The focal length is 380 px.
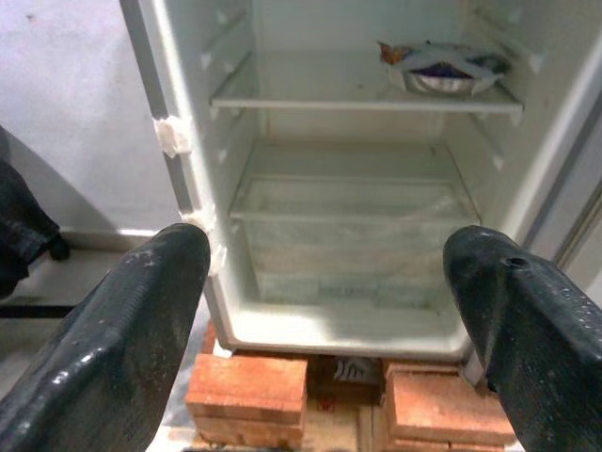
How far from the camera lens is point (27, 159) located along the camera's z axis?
95.3 centimetres

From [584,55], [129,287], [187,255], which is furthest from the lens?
[584,55]

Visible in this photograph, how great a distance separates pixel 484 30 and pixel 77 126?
87.3 centimetres

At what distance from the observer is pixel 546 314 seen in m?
0.06

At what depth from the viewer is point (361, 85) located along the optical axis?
1.658 feet

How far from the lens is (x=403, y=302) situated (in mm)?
700

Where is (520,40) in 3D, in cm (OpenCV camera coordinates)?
(26.0, -21.7, 45.2)

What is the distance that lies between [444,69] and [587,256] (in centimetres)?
27.2

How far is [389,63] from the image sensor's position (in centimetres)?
47.7

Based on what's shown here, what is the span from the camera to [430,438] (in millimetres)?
631

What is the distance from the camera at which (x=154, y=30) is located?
346 millimetres

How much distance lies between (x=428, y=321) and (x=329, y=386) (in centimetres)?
29.1

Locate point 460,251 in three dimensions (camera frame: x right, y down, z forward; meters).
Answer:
(0.037, 0.007, 0.090)

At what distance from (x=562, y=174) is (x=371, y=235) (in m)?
0.27

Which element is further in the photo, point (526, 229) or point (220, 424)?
point (220, 424)

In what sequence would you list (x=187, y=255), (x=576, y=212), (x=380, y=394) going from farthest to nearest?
(x=380, y=394) > (x=576, y=212) > (x=187, y=255)

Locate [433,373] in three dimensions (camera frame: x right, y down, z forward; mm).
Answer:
(227, 269, 664)

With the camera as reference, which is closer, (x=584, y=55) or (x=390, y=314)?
(x=584, y=55)

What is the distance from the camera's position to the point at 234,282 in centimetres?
63.1

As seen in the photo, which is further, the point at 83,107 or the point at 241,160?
the point at 83,107

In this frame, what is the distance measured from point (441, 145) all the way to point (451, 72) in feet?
0.97

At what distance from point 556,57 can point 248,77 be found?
43.1 centimetres

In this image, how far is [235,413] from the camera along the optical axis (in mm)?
655
